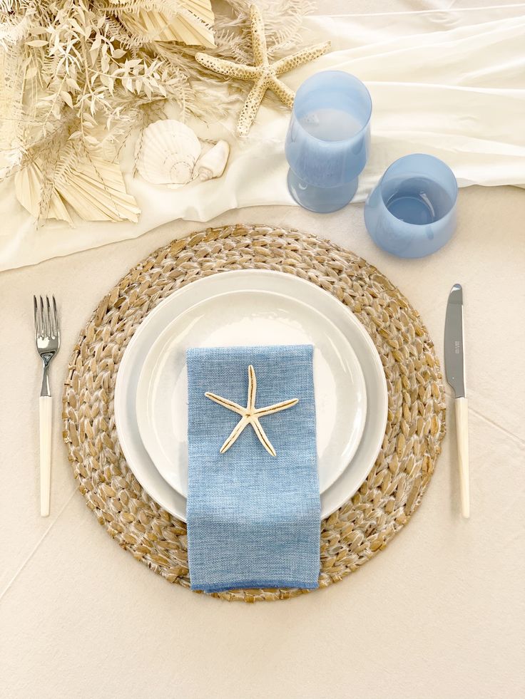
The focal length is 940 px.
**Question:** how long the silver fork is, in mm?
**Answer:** 225

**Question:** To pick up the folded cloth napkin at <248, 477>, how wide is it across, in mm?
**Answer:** 121

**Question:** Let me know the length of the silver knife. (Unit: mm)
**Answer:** 234

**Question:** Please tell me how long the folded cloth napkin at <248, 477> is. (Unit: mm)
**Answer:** 226

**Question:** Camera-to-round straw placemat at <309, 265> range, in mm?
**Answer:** 959

